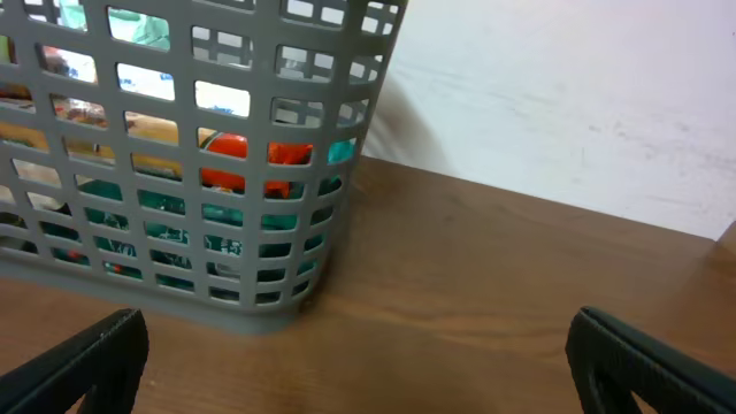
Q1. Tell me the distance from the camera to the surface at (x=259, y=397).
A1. About 246 mm from the camera.

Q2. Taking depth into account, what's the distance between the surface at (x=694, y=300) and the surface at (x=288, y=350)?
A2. Close to 487 mm.

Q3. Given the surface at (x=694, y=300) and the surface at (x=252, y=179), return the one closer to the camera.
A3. The surface at (x=252, y=179), by the look of it.

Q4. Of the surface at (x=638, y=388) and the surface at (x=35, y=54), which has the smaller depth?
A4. Looks like the surface at (x=638, y=388).

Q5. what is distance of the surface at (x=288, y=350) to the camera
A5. Depth: 281 mm.

